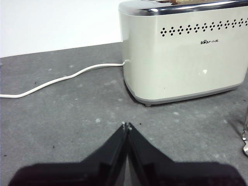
In camera coordinates, the table at (58,116) has a depth of 340 mm.
As the crow flies, the toaster at (182,54) to the table at (58,116) is 252 mm.
The spot at pixel (122,110) has a depth from the camera of 344 mm.
